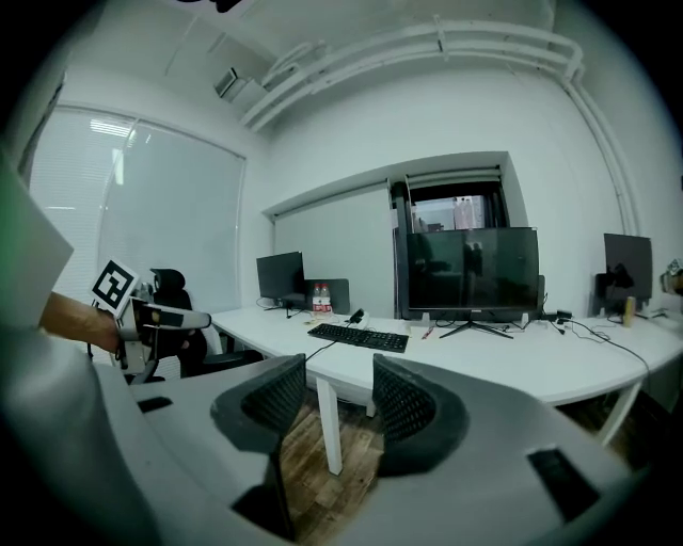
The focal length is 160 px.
The spot at (275, 277) is less than 200 centimetres from camera, true? Reply YES or NO. Answer: YES
Depth of the keyboard @ (361, 337) from the viewer? No need to be exact. Write numbers in words. Answer: Sixty-four centimetres
What's the range from the camera to the spot at (193, 244)? No need to be exact. Write numbers in words. Answer: One hundred three centimetres
Is the camera more than 57 centimetres away from the spot at (295, 259)? Reply YES or NO. Answer: YES
dist the keyboard @ (361, 337) to the spot at (295, 259)? No need to be exact. Write numbers in words. Answer: Seventy centimetres
Is it the spot at (424, 240) or the spot at (241, 158) that's closer to the camera? Answer: The spot at (424, 240)
